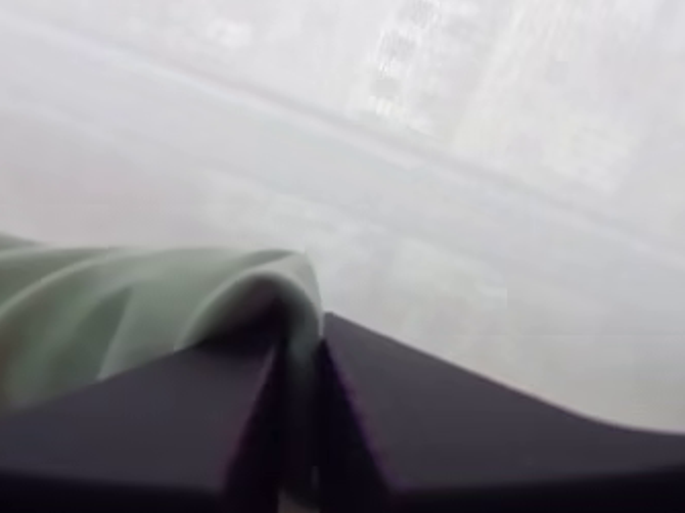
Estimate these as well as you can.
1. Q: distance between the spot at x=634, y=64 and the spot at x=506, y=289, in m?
Around 0.200 m.
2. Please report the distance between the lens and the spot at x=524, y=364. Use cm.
Around 58.7 cm.
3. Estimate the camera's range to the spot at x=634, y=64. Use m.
Around 0.461 m.
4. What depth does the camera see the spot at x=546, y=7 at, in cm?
Around 44.3 cm.
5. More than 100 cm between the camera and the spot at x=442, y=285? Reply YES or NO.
NO.
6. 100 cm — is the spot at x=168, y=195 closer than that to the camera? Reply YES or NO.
YES.
